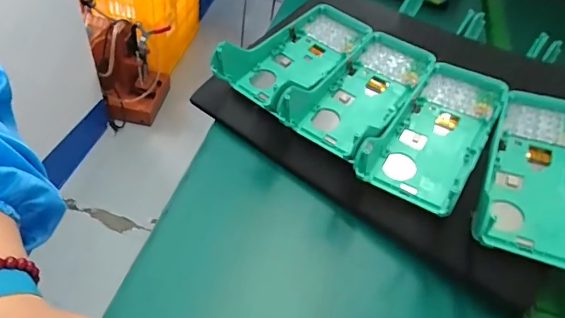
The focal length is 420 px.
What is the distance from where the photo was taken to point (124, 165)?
1.42 meters

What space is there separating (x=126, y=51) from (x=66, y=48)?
7.00 inches

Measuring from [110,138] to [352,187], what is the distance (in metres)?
1.22

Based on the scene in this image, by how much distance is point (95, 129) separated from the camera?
1.34m

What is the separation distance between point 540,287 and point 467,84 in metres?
0.19

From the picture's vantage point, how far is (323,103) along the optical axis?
0.40 meters

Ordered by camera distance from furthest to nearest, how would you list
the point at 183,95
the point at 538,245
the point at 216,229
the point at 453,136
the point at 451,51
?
the point at 183,95
the point at 451,51
the point at 216,229
the point at 453,136
the point at 538,245

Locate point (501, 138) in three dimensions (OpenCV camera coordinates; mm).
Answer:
(188, -18, 358)

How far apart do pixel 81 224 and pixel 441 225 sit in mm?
1055

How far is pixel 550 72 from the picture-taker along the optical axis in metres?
0.43

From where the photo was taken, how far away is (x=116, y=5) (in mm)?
1365

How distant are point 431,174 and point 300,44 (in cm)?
20.0

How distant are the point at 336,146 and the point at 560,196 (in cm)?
18.1

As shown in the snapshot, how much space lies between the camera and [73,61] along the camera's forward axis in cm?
120.7

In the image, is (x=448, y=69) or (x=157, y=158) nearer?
(x=448, y=69)

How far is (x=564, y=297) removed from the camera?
0.30 meters

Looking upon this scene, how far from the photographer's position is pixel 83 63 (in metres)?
1.21

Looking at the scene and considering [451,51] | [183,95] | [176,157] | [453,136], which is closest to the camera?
[453,136]

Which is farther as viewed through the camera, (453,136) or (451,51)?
(451,51)

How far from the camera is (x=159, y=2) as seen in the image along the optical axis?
136.0 cm

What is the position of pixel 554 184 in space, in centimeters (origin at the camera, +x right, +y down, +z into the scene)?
(21.8, 2.0, 33.4)

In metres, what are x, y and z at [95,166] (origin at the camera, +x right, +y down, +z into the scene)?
(-0.632, 0.025, 1.405)
